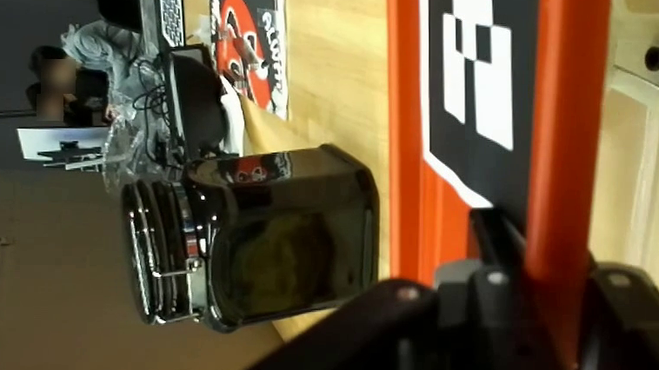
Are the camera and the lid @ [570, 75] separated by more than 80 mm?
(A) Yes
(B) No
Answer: (A)
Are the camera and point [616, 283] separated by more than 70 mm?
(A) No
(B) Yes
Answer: (B)
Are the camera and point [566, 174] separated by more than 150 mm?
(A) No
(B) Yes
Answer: (A)
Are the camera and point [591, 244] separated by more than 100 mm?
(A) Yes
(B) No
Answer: (A)
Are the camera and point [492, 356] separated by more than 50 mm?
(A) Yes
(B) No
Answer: (A)
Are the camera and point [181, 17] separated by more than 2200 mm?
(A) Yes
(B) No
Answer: (B)
